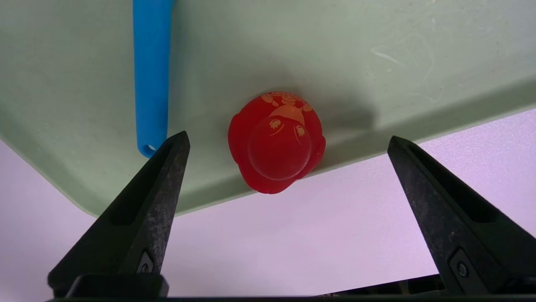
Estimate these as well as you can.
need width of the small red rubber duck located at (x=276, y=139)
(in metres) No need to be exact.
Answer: ~0.04 metres
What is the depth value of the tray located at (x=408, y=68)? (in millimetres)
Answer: ~124 millimetres
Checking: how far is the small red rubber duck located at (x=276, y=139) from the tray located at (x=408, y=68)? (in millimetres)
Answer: ~72 millimetres
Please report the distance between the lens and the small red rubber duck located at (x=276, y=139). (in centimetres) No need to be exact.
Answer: ~11 centimetres
